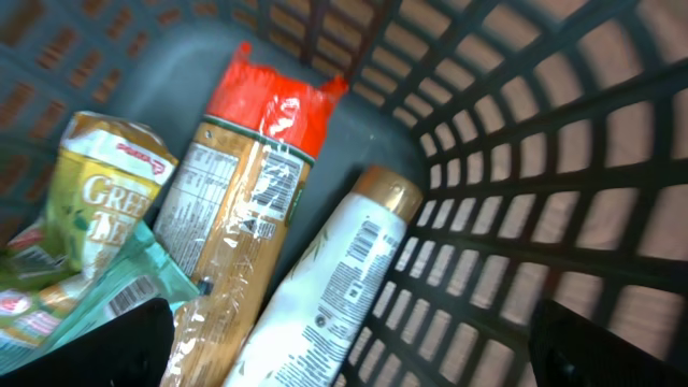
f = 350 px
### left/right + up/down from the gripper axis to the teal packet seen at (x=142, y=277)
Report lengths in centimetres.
left 12.1, then down 6.4

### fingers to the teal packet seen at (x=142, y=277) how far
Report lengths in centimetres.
16.6

